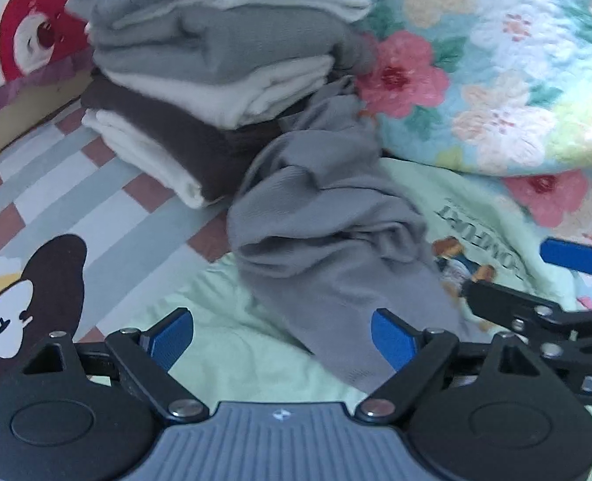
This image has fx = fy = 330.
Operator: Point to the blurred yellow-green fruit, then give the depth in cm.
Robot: I can't see the blurred yellow-green fruit here.
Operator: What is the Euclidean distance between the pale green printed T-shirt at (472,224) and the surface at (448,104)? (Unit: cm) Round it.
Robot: Approx. 18 cm
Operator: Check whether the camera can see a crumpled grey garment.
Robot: Yes
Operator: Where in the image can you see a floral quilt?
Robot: (495,75)
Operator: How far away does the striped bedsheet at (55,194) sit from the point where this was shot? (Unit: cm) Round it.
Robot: Approx. 37 cm
